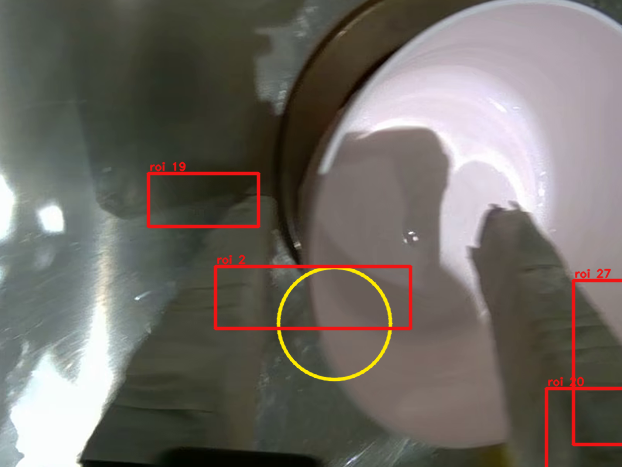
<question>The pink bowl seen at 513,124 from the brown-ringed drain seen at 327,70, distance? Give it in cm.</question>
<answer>7.3 centimeters</answer>
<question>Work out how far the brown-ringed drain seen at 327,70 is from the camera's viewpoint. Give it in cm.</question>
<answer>15.6 centimeters</answer>
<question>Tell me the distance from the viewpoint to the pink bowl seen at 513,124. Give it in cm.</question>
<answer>17.9 centimeters</answer>
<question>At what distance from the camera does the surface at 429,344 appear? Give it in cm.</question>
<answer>17.8 centimeters</answer>
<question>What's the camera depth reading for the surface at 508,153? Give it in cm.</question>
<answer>18.3 centimeters</answer>
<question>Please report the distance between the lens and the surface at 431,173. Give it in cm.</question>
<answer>17.9 centimeters</answer>
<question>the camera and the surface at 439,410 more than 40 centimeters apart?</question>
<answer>nope</answer>
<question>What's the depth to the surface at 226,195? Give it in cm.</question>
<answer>15.7 centimeters</answer>
